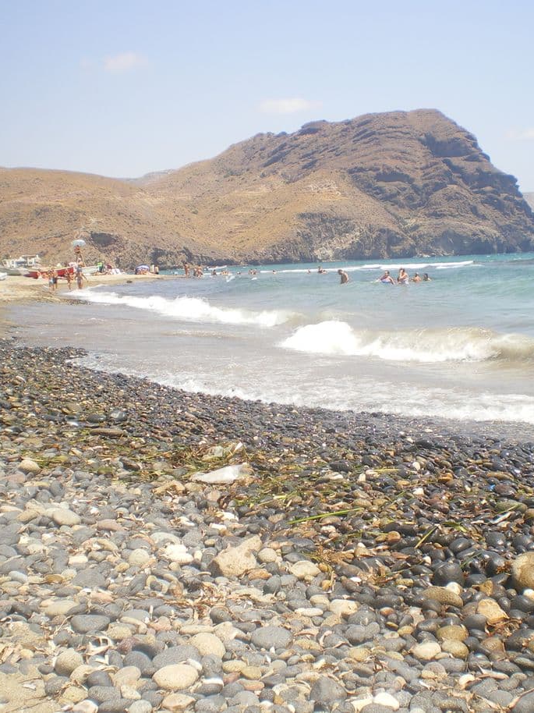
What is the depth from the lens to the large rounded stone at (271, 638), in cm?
283.2
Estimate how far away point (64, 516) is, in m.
3.95
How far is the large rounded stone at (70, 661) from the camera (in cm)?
245.7
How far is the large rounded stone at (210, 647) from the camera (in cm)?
270.1
